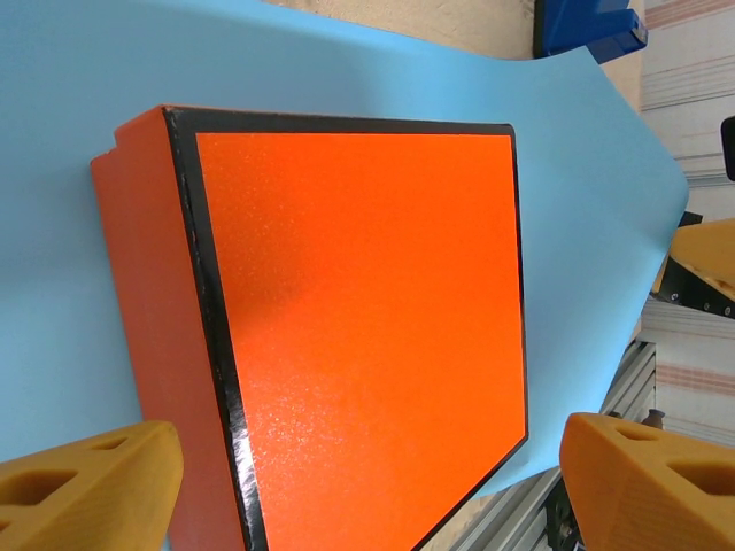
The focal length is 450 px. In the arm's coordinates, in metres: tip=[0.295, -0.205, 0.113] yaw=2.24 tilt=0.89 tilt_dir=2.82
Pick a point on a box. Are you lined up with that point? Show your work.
Box: pixel (368, 299)
Going straight down, the gripper lands at: (287, 406)
Error right in the image ≈ 0.027 m
Error up in the image ≈ 0.027 m
Image right, in the arm's axes = (cos(yaw), sin(yaw)) = (cos(2.24), sin(2.24)) = (-0.620, 0.784)
Image up, in the arm's axes = (-sin(yaw), cos(yaw)) = (-0.784, -0.620)
Move = error right × image right + error up × image up = 0.027 × (-0.620, 0.784) + 0.027 × (-0.784, -0.620) = (-0.038, 0.004) m
New position = tip + move = (0.295, -0.205) + (-0.038, 0.004) = (0.257, -0.201) m
Length of the move = √((-0.038)² + 0.004²) = 0.038 m
Lined up (within 0.02 m)? 0.038 ≥ 0.02, so no
